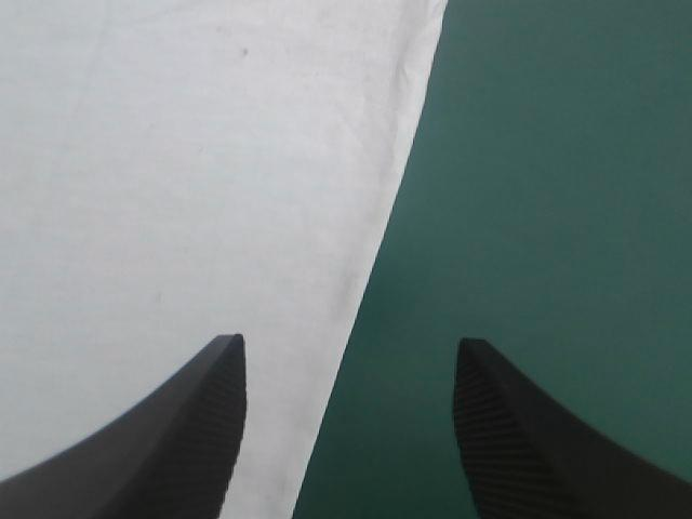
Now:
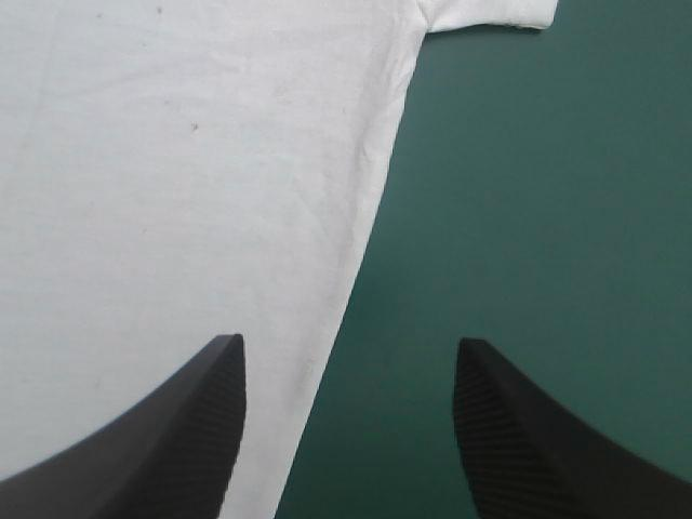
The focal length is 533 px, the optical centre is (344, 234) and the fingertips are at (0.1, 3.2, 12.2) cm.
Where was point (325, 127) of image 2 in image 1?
[366, 49]
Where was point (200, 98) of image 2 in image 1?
[250, 24]
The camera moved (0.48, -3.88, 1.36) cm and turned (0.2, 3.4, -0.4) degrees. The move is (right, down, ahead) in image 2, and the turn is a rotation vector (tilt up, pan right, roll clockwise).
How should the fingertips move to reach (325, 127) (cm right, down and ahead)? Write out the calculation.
Match in image 1: (366, 49)
Lens distortion: small
Without the rotation = (366, 49) rotated by (-0.2, -3.4, 0.4) degrees = (336, 51)
Parallax in y = 51 − 127 = -76 px
Pixels from centre = 51 − 234 = -183 px
Depth = (focal length × move down − pixels from centre × move ahead) / parallax = (533 × (-3.88) − (-183) × 1.36) / (-76) = (-2068.04 − (-248.88)) / (-76) = -1819.16 / (-76) = 23.9 cm
Right of the camera = (x − centre x) × depth / focal length = (325 − 344) × 23.9 / 533 = -0.9 cm
Down from the camera = (y − centre y) × depth / focal length = (127 − 234) × 23.9 / 533 = -4.8 cm
From the fingertips = (right, down, depth) − fingertips = (-0.9, -4.8, 23.9) − (0.1, 3.2, 12.2) = (-1.0, -8.0, 11.7) cm
If I closed now, would that point be between the fingertips? no
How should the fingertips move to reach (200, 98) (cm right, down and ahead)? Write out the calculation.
Match in image 1: (250, 24)
Lens distortion: small
Without the rotation = (250, 24) rotated by (-0.2, -3.4, 0.4) degrees = (219, 23)
Parallax in y = 23 − 98 = -75 px
Pixels from centre = 23 − 234 = -211 px
Depth = (focal length × move down − pixels from centre × move ahead) / parallax = (533 × (-3.88) − (-211) × 1.36) / (-75) = (-2068.04 − (-286.96)) / (-75) = -1781.08 / (-75) = 23.7 cm
Right of the camera = (x − centre x) × depth / focal length = (200 − 344) × 23.7 / 533 = -6.4 cm
Down from the camera = (y − centre y) × depth / focal length = (98 − 234) × 23.7 / 533 = -6.0 cm
From the fingertips = (right, down, depth) − fingertips = (-6.4, -6.0, 23.7) − (0.1, 3.2, 12.2) = (-6.5, -9.2, 11.5) cm
If I closed now, would that point be between the fingertips? no
